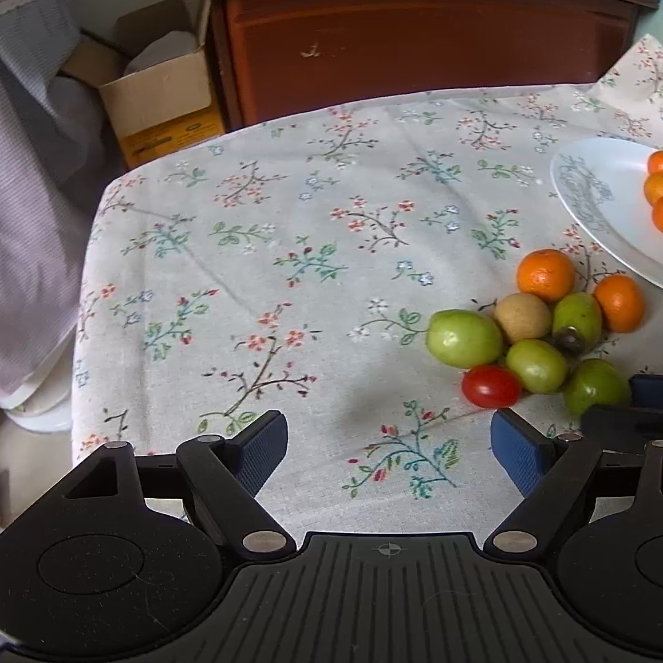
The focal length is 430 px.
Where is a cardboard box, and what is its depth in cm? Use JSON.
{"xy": [162, 108], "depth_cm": 38.4}
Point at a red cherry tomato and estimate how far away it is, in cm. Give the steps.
Pixel: (490, 387)
Edges: (461, 386), (521, 386)
Size in the image = 521 - 461 = 60 px
Real size ≈ 2.7 cm
Depth = focal length × real size / size in the image = 430 × 2.7 / 60 = 19.4 cm
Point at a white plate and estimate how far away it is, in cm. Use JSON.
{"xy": [598, 176], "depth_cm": 31.0}
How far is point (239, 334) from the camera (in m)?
0.21
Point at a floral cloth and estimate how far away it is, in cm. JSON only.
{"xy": [280, 263], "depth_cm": 24.7}
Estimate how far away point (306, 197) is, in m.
0.29
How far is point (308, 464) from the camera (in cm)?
17.2
